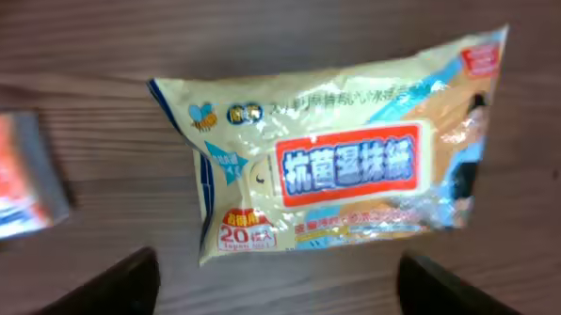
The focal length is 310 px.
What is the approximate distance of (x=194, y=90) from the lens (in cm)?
17.7

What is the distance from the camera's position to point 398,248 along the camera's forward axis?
253mm

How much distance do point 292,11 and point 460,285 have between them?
0.191 m

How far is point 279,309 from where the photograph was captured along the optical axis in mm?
253

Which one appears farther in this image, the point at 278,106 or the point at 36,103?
the point at 36,103

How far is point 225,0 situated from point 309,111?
0.099 meters

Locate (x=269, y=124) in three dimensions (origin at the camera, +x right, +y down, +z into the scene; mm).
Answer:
(-6, -19, 174)

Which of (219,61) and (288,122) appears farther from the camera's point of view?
(219,61)

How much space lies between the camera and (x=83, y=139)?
20.9cm

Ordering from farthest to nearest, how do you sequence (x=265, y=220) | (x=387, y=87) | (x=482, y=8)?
(x=482, y=8), (x=265, y=220), (x=387, y=87)

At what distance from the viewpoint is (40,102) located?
0.201m

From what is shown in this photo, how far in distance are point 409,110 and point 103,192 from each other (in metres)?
0.212

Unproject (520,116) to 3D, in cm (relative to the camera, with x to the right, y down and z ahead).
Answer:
(18.9, -3.3, 24.0)

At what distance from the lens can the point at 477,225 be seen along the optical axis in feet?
0.840

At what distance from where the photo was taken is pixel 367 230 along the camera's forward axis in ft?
0.655

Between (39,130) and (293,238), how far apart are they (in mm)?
187

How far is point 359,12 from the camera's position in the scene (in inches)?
8.32
